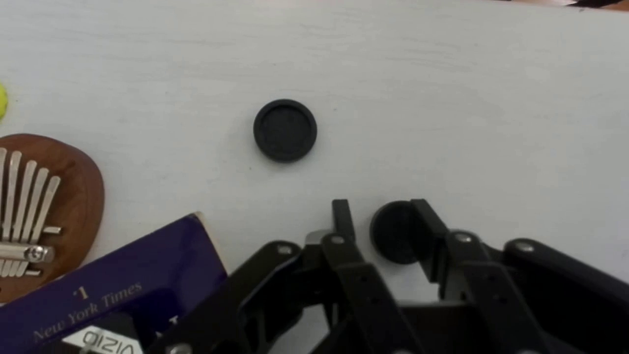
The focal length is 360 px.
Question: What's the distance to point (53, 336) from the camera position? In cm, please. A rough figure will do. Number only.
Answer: 13

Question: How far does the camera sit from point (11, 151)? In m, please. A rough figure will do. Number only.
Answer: 0.14

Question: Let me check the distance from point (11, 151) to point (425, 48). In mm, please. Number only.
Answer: 199

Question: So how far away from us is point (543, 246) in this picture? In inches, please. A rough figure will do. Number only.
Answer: 5

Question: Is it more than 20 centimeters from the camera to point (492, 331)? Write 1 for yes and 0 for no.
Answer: 0

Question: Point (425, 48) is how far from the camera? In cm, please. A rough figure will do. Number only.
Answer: 20

